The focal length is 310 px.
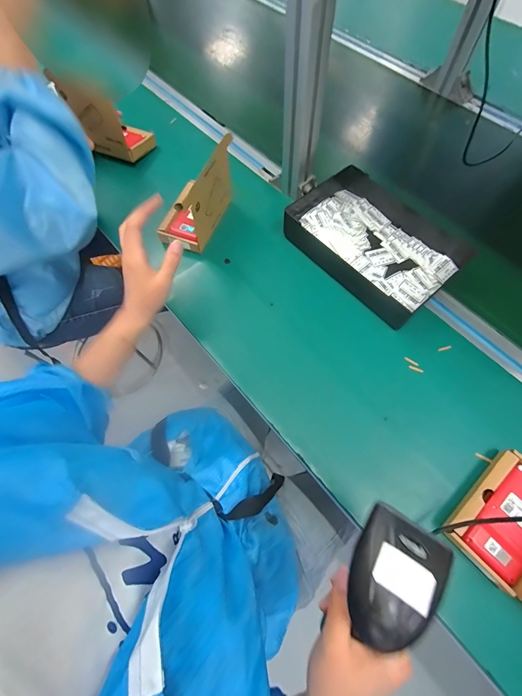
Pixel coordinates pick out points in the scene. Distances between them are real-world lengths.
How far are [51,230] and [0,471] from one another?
0.406 m

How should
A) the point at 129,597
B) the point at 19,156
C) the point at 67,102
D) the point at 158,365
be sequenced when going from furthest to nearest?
the point at 158,365 → the point at 67,102 → the point at 19,156 → the point at 129,597

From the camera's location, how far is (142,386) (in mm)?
1254

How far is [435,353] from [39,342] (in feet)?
2.634

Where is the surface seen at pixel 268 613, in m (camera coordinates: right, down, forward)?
(0.011, 0.372, 0.439)

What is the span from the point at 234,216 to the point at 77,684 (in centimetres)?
57.3

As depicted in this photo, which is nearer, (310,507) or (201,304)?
(201,304)

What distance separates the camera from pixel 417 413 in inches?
16.89

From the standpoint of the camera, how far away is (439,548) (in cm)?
23.8

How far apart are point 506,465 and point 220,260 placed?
493 millimetres

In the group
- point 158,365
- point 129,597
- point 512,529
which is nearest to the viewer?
point 129,597

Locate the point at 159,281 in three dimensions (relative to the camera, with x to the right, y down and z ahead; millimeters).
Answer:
(-130, -85, 404)

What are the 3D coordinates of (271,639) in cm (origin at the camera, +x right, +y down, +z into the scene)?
(1.5, 40.8, 43.9)

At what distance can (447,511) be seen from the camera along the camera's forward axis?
0.384 metres

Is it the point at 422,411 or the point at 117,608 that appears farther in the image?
the point at 422,411

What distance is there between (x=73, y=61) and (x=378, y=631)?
1.285 m

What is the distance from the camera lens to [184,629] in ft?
0.728

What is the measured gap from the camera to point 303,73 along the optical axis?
1.293 feet

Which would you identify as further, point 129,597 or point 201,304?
point 201,304

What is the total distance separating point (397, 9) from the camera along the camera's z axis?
3.844 feet

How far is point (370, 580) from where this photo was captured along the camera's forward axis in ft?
0.745

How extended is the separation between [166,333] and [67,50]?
85.7cm

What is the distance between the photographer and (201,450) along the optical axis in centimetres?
52.0
